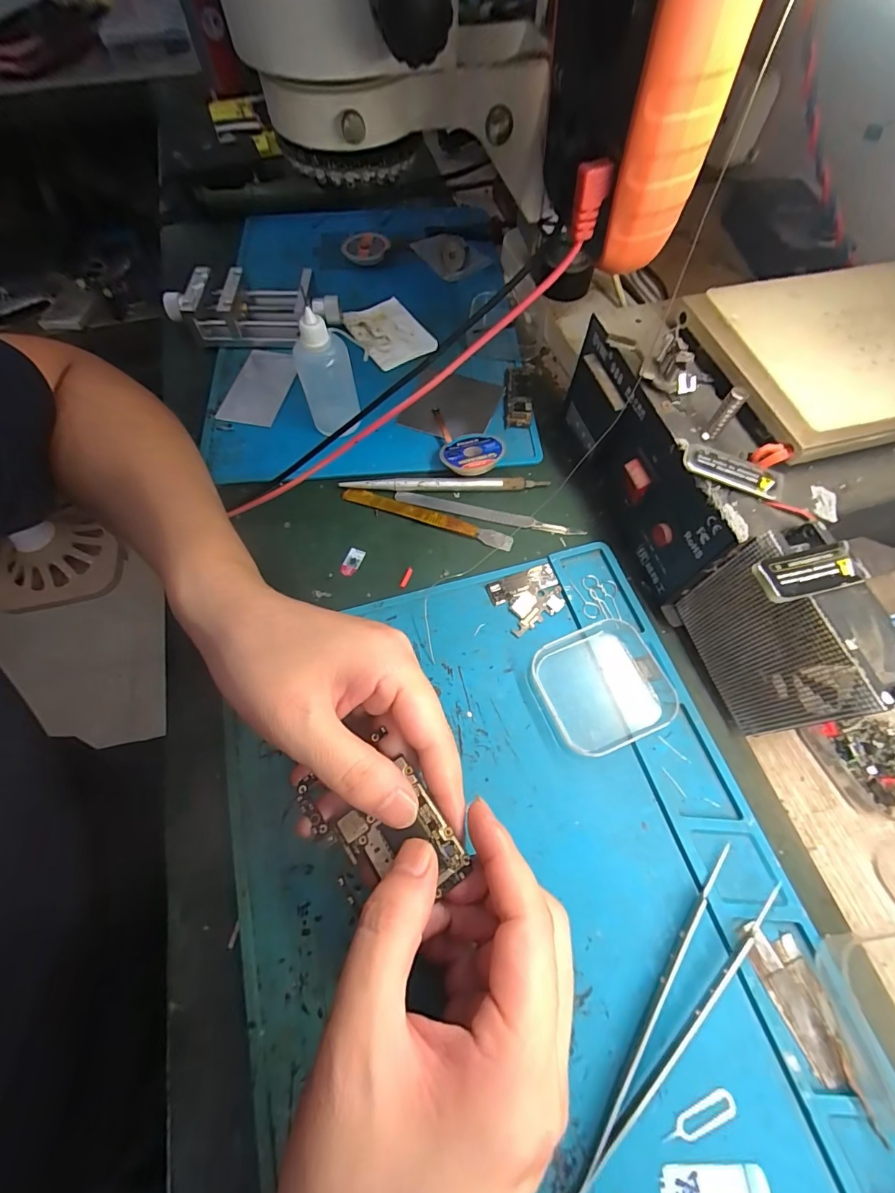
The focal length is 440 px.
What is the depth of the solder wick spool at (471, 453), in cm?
31.2
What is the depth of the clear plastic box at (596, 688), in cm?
24.3
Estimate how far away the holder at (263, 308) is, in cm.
37.4
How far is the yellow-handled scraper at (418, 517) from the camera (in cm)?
30.1
